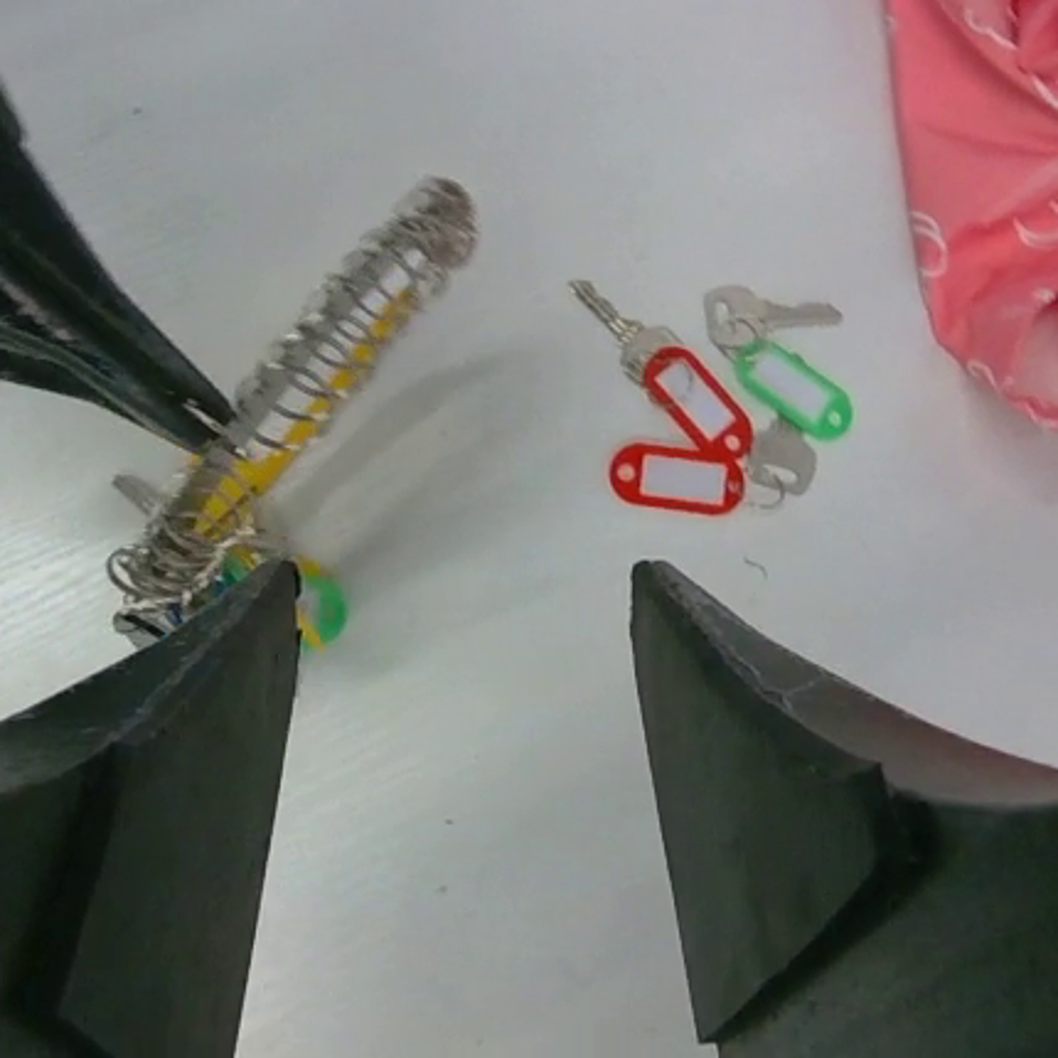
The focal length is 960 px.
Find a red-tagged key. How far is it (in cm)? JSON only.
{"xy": [650, 473], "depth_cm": 33.8}
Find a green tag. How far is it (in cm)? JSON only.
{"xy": [813, 404], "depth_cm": 34.9}
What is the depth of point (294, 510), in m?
0.327
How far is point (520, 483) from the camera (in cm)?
33.6
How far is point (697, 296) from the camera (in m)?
0.358
